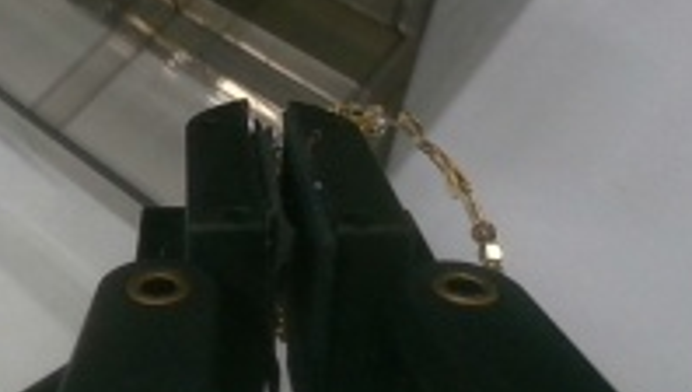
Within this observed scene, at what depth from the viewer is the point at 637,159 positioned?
0.276m

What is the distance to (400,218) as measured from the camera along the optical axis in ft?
0.263

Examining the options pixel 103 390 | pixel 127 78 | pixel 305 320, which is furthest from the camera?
pixel 127 78

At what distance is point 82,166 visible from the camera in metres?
0.186

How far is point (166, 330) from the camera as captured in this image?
0.218 feet

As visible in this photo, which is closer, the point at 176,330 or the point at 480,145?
the point at 176,330

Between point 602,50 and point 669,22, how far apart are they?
0.031 m

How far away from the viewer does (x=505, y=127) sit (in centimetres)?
27.6

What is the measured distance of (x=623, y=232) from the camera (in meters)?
0.261

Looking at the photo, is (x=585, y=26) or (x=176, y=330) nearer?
(x=176, y=330)

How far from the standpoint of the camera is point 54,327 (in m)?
0.221

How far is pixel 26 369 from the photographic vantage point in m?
0.214

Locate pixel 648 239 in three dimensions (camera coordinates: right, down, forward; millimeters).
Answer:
(91, 13, 261)

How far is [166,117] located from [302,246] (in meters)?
0.187

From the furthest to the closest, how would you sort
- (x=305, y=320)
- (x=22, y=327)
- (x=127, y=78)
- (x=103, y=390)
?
(x=127, y=78), (x=22, y=327), (x=305, y=320), (x=103, y=390)

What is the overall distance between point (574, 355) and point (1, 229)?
21.0 cm

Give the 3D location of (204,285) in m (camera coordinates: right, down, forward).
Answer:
(-0.014, 0.009, 0.073)

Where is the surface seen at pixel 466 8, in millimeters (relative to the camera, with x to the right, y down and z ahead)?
(32, -51, 213)

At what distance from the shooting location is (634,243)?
260mm

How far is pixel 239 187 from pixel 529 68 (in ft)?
0.730

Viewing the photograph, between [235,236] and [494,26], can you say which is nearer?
[235,236]

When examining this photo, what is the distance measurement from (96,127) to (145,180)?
28 millimetres
